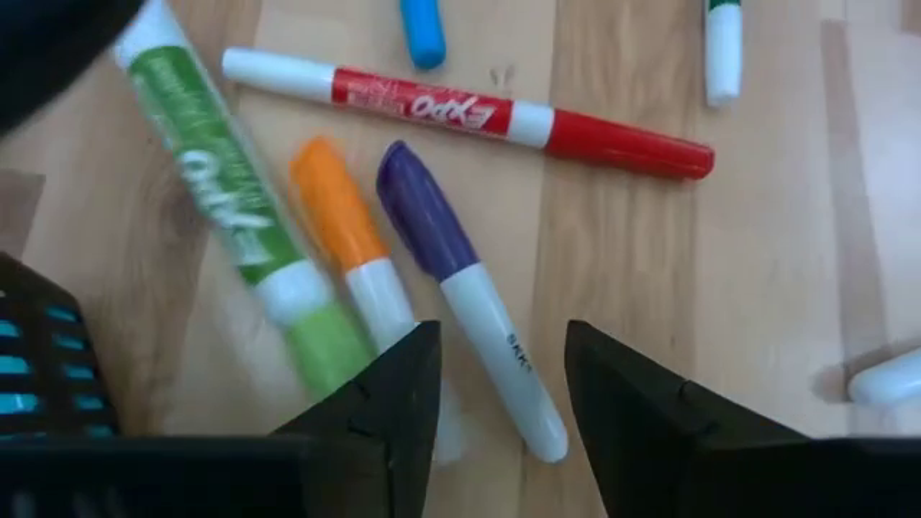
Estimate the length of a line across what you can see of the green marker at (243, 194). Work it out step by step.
Actual size ≈ 1.4 cm
Opposite edges: (208, 215), (263, 183)
Size in pixels = sqrt((263 - 208)^2 + (215 - 183)^2) = 64 px
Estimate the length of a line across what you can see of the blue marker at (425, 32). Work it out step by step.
Actual size ≈ 1.0 cm
Opposite edges: (405, 36), (442, 29)
Size in pixels = sqrt((442 - 405)^2 + (36 - 29)^2) = 38 px
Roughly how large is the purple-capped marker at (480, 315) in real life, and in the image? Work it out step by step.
Actual size ≈ 8.8 cm
Opposite edges: (385, 153), (562, 456)
Size in pixels = sqrt((562 - 385)^2 + (456 - 153)^2) = 351 px
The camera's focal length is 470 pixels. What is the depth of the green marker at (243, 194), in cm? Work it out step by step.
Depth = focal length * actual size / size in pixels = 470 * 1.4 / 64 = 10.3 cm
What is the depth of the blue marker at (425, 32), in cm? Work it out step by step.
Depth = focal length * actual size / size in pixels = 470 * 1.0 / 38 = 12.4 cm
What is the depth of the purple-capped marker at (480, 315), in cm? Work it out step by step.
Depth = focal length * actual size / size in pixels = 470 * 8.8 / 351 = 11.8 cm
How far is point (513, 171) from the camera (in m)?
0.132
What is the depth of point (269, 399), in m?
0.114
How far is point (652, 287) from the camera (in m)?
0.129
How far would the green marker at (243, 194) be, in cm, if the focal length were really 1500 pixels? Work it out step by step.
Depth = focal length * actual size / size in pixels = 1500 * 1.4 / 64 = 32.8 cm
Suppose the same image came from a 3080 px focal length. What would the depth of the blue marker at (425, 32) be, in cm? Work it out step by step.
Depth = focal length * actual size / size in pixels = 3080 * 1.0 / 38 = 81.1 cm
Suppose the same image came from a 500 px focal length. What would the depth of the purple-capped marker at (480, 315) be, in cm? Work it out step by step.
Depth = focal length * actual size / size in pixels = 500 * 8.8 / 351 = 12.5 cm
